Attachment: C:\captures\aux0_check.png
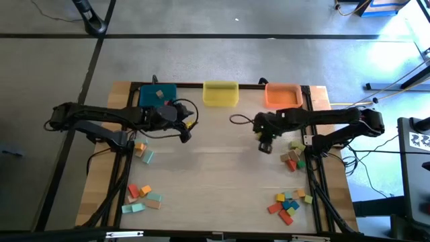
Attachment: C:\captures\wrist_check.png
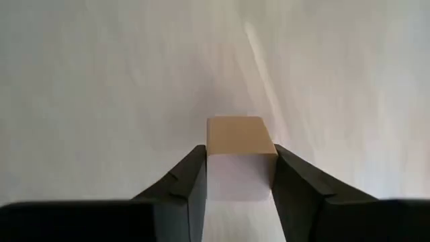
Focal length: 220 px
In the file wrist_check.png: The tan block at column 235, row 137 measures 1.1 inches across.
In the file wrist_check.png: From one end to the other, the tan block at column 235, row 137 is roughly 1.6 inches.
